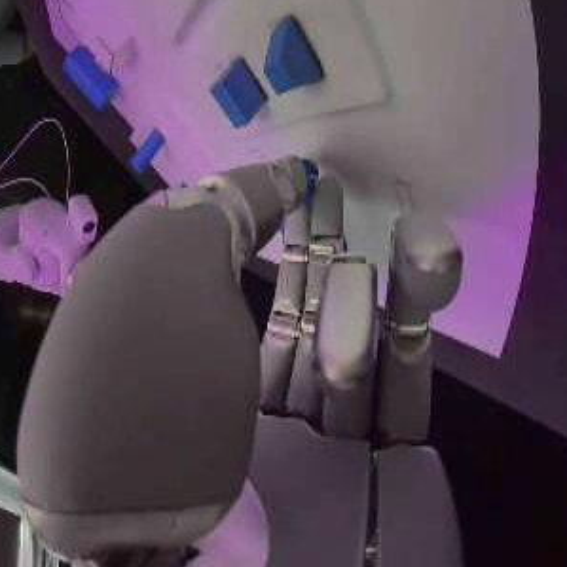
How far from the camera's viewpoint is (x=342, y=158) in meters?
0.13

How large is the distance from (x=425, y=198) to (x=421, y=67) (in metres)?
0.05

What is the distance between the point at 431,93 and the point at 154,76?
19.4cm

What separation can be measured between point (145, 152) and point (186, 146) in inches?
1.63

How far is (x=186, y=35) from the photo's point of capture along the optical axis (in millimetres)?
111

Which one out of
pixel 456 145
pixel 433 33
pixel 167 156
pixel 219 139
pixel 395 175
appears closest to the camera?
pixel 433 33

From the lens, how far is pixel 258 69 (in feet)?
0.33

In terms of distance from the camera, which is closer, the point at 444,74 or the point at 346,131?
the point at 444,74

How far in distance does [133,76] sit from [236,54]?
153 millimetres

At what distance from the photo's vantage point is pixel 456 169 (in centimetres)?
9.1

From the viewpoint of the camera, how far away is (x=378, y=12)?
2.51 inches

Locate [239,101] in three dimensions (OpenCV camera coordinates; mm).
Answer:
(-18, -66, 104)

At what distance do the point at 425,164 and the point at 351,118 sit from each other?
3.6 cm

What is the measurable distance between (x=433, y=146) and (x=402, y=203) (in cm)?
3.5

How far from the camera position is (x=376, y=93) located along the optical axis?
81 mm

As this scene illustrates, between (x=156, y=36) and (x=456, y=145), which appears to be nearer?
(x=456, y=145)

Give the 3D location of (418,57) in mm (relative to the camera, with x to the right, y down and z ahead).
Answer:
(48, -59, 69)

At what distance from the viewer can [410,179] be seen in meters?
0.11

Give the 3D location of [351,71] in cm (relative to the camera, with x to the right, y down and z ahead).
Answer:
(2.7, -5.9, 7.9)

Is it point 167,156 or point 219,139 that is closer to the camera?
point 219,139

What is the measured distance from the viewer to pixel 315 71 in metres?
0.08

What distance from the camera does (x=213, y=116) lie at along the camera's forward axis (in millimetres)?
162

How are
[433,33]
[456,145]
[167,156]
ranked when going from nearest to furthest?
1. [433,33]
2. [456,145]
3. [167,156]
